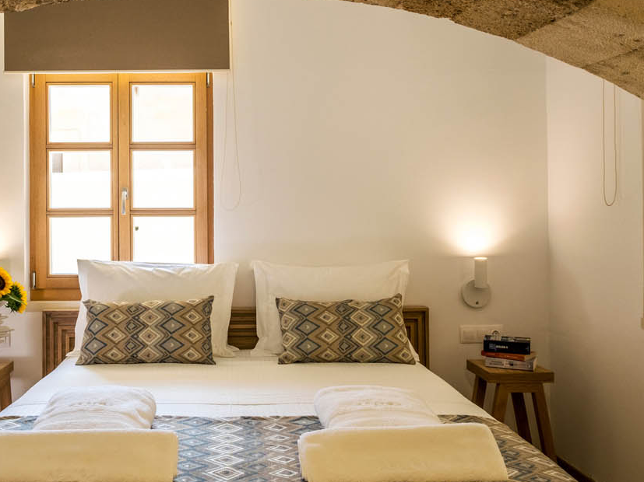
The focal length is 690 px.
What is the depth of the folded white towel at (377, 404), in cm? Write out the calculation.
Endpoints: (314, 408), (426, 404)
Real size ~ 34.7 cm
Size in pixels = sqrt((426 - 314)**2 + (408 - 404)**2) = 112 px
Depth = focal length * real size / size in pixels = 690 * 34.7 / 112 = 213.8 cm
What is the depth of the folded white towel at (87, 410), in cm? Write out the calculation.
Endpoints: (42, 410), (156, 409)
Real size ~ 35.1 cm
Size in pixels = sqrt((156 - 42)**2 + (410 - 409)**2) = 114 px
Depth = focal length * real size / size in pixels = 690 * 35.1 / 114 = 212.4 cm
